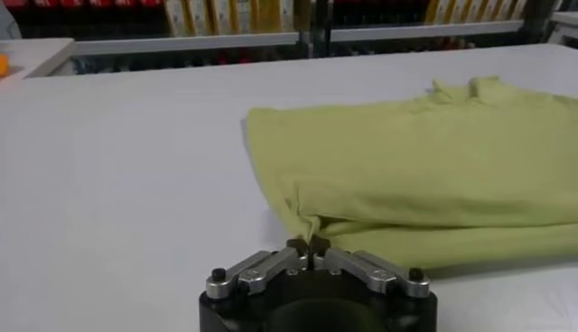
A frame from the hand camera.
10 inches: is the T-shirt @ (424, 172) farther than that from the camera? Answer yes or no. yes
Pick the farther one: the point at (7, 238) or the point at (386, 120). the point at (386, 120)
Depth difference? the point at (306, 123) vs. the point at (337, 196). approx. 4.6 inches
